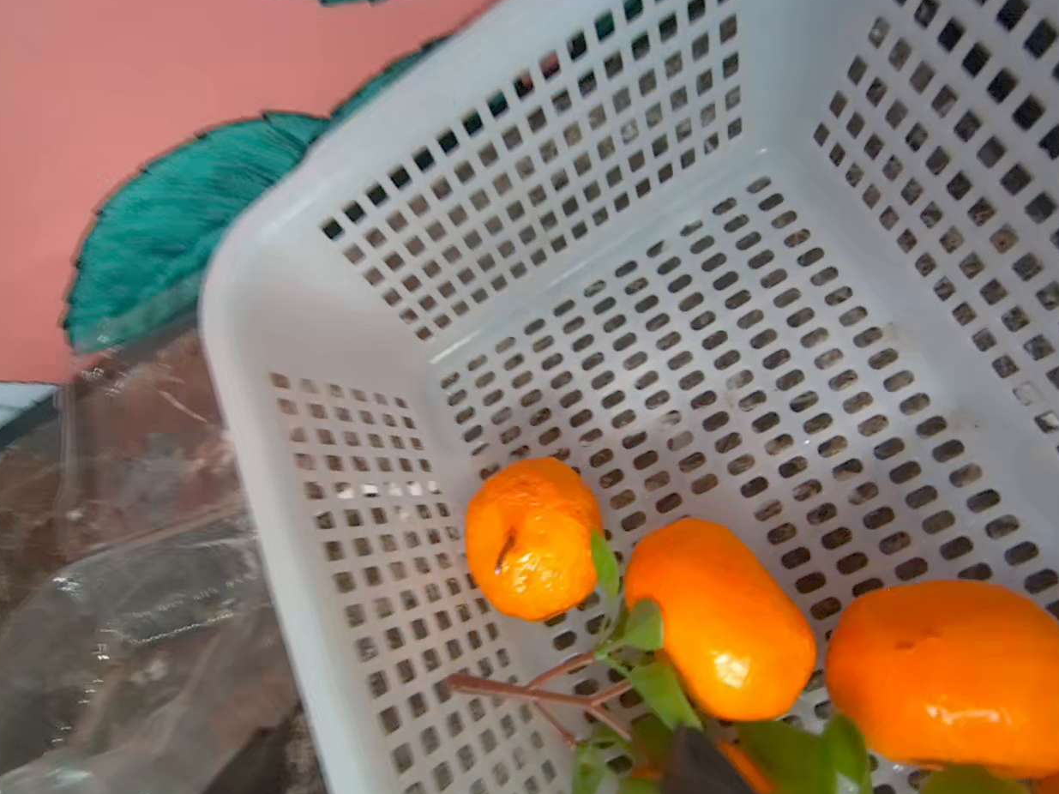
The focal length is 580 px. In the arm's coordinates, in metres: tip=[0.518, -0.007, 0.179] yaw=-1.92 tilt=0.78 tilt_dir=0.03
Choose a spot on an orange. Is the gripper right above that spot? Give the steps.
Orange: at (958, 675)
Going straight down, the gripper lands at: (589, 668)
Gap right in the image ≈ 0.099 m
Gap up in the image ≈ 0.005 m
Image right, in the arm's axes = (cos(yaw), sin(yaw)) = (cos(-1.92), sin(-1.92)) = (-0.342, -0.940)
Image up, in the arm's axes = (-sin(yaw), cos(yaw)) = (0.940, -0.342)
Move = gap right × image right + gap up × image up = 0.099 × (-0.342, -0.940) + 0.005 × (0.940, -0.342) = (-0.029, -0.095) m
Target = tip + move = (0.518, -0.007) + (-0.029, -0.095) = (0.489, -0.102) m
Distance to move = √((-0.029)² + (-0.095)²) = 0.099 m
Lined up (within 0.02 m)? 0.099 ≥ 0.02, so no
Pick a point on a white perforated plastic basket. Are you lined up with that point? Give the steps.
White perforated plastic basket: at (821, 221)
Going straight down, the gripper lands at: (589, 668)
Gap right in the image ≈ 0.095 m
Gap up in the image ≈ 0.159 m
Image right, in the arm's axes = (cos(yaw), sin(yaw)) = (cos(-1.92), sin(-1.92)) = (-0.342, -0.940)
Image up, in the arm's axes = (-sin(yaw), cos(yaw)) = (0.940, -0.342)
Move = gap right × image right + gap up × image up = 0.095 × (-0.342, -0.940) + 0.159 × (0.940, -0.342) = (0.117, -0.144) m
Target = tip + move = (0.518, -0.007) + (0.117, -0.144) = (0.635, -0.151) m
Distance to move = √(0.117² + (-0.144)²) = 0.186 m
Lined up (within 0.02 m)? 0.186 ≥ 0.02, so no
